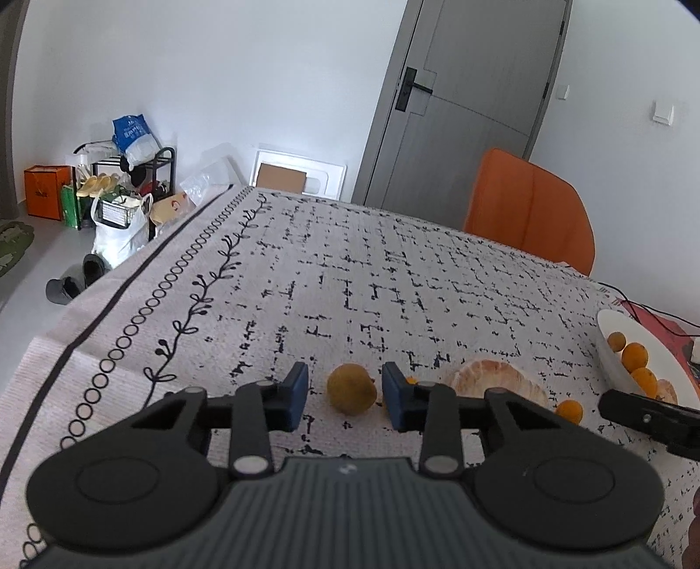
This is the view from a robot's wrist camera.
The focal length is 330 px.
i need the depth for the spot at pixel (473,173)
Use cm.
156.5 cm.
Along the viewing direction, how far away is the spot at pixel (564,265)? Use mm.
545 mm.
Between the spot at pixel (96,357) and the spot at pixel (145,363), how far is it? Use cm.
3.4 cm.
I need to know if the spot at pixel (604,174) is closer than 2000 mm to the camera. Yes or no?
Yes.
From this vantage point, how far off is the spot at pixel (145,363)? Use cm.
15.6 cm.
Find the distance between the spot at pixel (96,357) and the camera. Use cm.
14.6 cm.
